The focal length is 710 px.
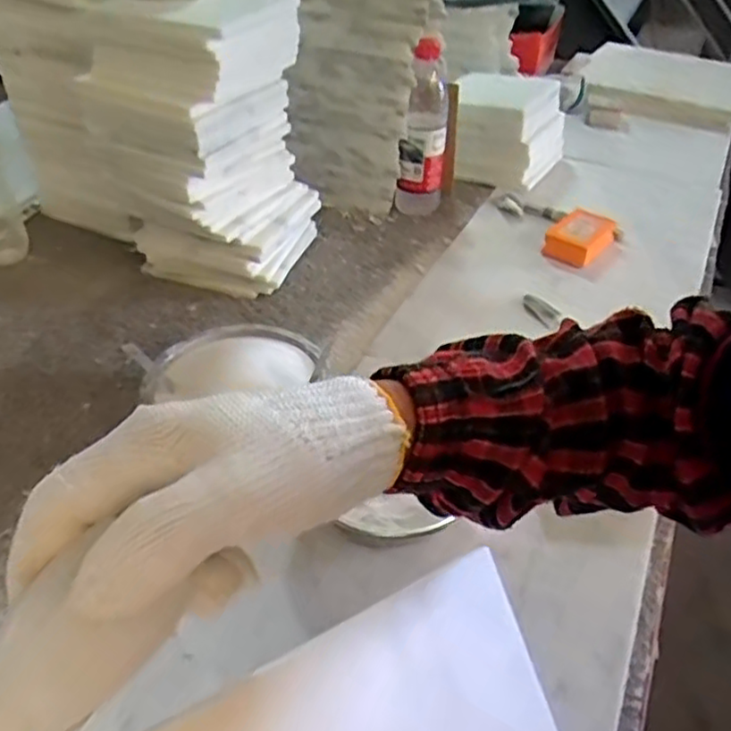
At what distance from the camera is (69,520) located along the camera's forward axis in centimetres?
24.1

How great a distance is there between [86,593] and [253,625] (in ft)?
0.995

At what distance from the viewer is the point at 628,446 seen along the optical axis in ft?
1.101

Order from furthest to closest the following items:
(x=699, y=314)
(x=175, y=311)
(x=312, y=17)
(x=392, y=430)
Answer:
(x=312, y=17)
(x=175, y=311)
(x=699, y=314)
(x=392, y=430)

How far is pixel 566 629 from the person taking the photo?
502 mm

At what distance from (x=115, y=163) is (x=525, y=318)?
1.603 feet

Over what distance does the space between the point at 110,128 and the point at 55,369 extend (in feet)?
0.858

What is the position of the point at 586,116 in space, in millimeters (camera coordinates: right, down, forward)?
(435, -490, 1393)

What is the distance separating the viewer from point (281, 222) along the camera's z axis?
0.841 meters

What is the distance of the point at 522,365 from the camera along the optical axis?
312mm

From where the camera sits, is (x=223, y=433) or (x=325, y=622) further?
(x=325, y=622)

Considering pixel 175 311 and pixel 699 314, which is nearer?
pixel 699 314

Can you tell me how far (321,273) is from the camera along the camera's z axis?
0.888 meters

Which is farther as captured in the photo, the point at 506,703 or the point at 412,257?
the point at 412,257

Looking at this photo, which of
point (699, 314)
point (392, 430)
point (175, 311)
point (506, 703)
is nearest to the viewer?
point (392, 430)

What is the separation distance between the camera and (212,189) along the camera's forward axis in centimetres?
74.0

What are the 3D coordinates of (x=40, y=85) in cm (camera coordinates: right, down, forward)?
(-38.2, -32.9, 83.2)

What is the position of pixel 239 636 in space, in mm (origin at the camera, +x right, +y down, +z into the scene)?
(-88, 190, 495)

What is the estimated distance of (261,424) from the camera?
24.9 cm

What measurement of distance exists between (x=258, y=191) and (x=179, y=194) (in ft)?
0.317

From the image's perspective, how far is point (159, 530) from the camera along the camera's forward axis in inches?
8.82

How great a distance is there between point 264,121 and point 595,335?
0.559m

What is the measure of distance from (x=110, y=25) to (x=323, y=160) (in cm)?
36.9
